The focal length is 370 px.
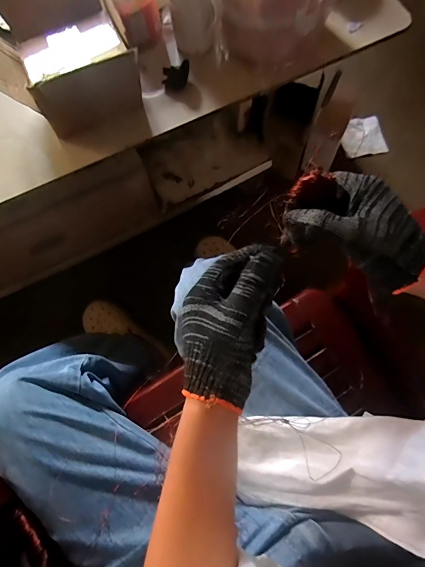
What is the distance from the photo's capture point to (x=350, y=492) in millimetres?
359

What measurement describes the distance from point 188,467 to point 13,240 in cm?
70.2

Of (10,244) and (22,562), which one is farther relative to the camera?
(10,244)

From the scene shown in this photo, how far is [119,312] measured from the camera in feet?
2.960

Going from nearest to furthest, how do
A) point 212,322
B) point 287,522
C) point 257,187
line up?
point 212,322, point 287,522, point 257,187

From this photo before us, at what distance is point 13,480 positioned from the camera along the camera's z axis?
1.316ft

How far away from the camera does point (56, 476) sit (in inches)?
15.81

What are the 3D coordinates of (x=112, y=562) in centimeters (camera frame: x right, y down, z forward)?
(-11.4, 31.7, 39.4)

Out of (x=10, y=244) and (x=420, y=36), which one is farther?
(x=420, y=36)

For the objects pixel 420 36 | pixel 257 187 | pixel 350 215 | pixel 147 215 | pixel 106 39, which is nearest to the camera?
pixel 350 215

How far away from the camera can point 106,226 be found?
2.880 ft

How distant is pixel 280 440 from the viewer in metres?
0.427

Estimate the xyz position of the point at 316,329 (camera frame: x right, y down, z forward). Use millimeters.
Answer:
(176, 79, 619)

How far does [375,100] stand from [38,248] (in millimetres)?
1428

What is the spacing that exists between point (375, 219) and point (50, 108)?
1.654 feet

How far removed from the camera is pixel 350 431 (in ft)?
1.206

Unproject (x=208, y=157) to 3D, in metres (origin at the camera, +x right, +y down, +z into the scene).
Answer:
(-0.010, -0.327, 0.983)

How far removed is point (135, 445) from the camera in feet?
1.543

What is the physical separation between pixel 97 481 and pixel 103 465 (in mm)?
18

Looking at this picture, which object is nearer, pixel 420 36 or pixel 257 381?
pixel 257 381

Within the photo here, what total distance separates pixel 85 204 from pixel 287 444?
0.648 metres

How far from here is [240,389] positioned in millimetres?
283

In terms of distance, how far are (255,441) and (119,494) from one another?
0.175 m
